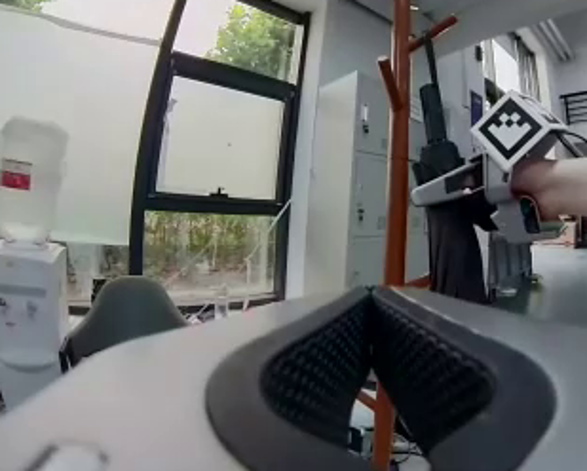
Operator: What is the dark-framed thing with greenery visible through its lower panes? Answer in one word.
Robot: Window
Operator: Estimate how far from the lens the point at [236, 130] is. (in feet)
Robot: Approximately 6.1 feet.
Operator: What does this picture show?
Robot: It shows a room seen past a gripper's dark textured fingers, with a window, a water dispenser, a chair, lockers and a wooden coat stand, and a hand holding a device with a black-and-white marker on the right.
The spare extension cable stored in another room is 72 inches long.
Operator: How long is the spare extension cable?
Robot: 72 inches
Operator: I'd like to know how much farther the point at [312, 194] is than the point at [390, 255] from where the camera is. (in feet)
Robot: Approximately 4.4 feet.
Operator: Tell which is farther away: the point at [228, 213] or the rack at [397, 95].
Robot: The point at [228, 213].
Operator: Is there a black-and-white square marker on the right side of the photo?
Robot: Yes, a black-and-white square marker is on the right side.
